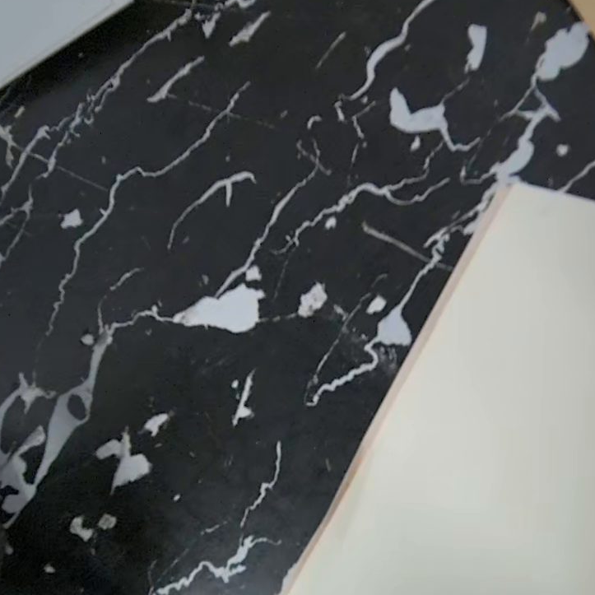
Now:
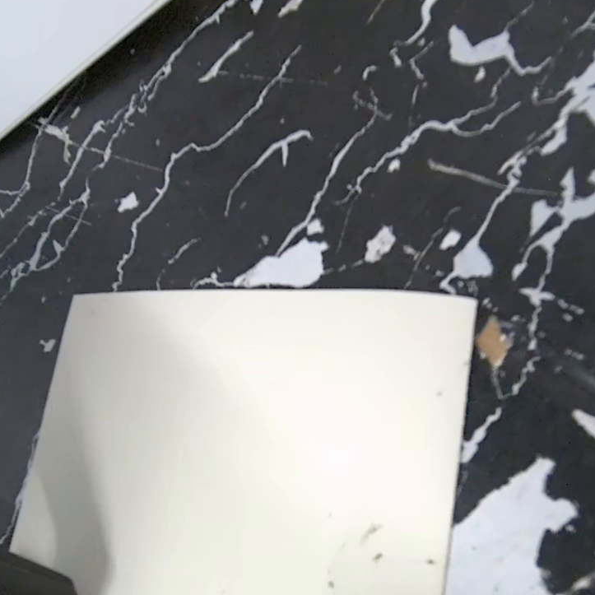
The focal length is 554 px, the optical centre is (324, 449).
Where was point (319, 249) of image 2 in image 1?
[256, 297]
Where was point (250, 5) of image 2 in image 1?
[202, 27]
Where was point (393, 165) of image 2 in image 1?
[330, 223]
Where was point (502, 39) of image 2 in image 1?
[438, 112]
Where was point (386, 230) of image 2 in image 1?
[319, 286]
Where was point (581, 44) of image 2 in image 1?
[507, 130]
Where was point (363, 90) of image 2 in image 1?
[306, 140]
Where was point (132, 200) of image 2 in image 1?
[75, 217]
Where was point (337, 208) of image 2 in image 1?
[275, 258]
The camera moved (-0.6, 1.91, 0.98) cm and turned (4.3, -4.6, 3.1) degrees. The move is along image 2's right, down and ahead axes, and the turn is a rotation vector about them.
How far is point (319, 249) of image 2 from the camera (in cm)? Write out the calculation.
Same point in image 1: (256, 297)
Lens distortion: small, but non-square pixels can throw off triangulation
Depth ~ 12.7 cm
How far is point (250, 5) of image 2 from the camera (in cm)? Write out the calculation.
Same point in image 1: (202, 27)
Lens distortion: small, but non-square pixels can throw off triangulation
Depth ~ 15.2 cm
